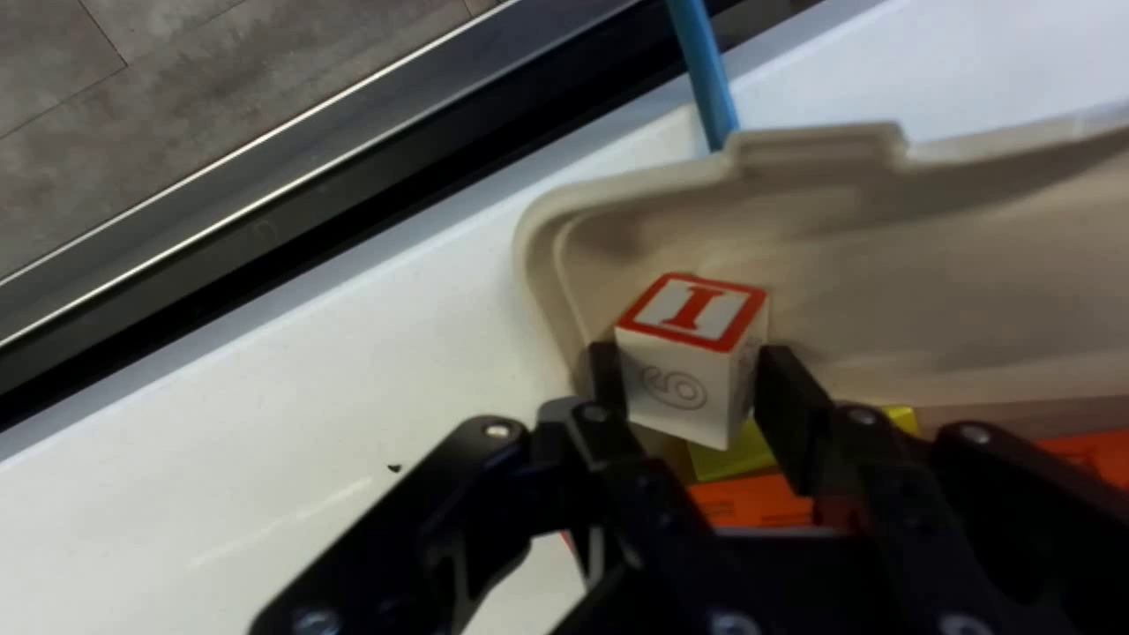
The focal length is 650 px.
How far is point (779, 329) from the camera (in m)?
0.178
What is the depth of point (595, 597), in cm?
8.5
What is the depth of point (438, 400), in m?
0.192
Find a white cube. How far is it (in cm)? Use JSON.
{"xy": [691, 329], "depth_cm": 15.4}
